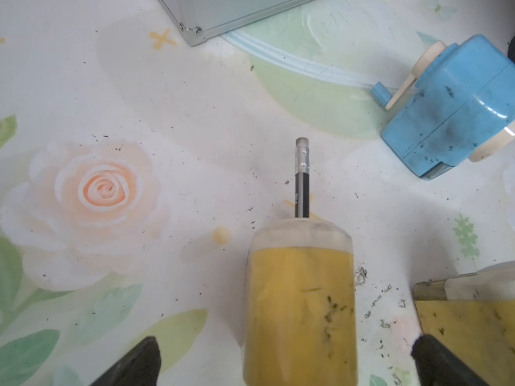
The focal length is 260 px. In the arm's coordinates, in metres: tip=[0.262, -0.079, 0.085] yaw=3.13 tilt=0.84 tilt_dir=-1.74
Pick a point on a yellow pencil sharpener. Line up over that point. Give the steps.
Yellow pencil sharpener: pixel (300, 322)
Spot straight below the gripper: (291, 352)
Error right in the image ~ 0.002 m
Error up in the image ~ 0.010 m
Image right, in the arm's axes = (cos(yaw), sin(yaw)) = (cos(3.13), sin(3.13)) = (-1.000, 0.012)
Image up, in the arm's axes = (-sin(yaw), cos(yaw)) = (-0.012, -1.000)
Move = error right * image right + error up * image up = 0.002 * (-1.000, 0.012) + 0.010 * (-0.012, -1.000) = (-0.002, -0.010) m
Target = tip + move = (0.262, -0.079) + (-0.002, -0.010) = (0.260, -0.089) m
Length of the move = sqrt((-0.002)**2 + (-0.010)**2) = 0.010 m
Lined up already (within 0.02 m)? 0.010 < 0.02, so yes
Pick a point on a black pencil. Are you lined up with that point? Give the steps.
Black pencil: pixel (302, 180)
Spot straight below the gripper: (291, 352)
Error right in the image ~ 0.009 m
Error up in the image ~ 0.072 m
Image right, in the arm's axes = (cos(yaw), sin(yaw)) = (cos(3.13), sin(3.13)) = (-1.000, 0.012)
Image up, in the arm's axes = (-sin(yaw), cos(yaw)) = (-0.012, -1.000)
Move = error right * image right + error up * image up = 0.009 * (-1.000, 0.012) + 0.072 * (-0.012, -1.000) = (-0.010, -0.072) m
Target = tip + move = (0.262, -0.079) + (-0.010, -0.072) = (0.252, -0.151) m
Length of the move = sqrt((-0.010)**2 + (-0.072)**2) = 0.073 m
Lined up (within 0.02 m)? 0.073 >= 0.02, so no
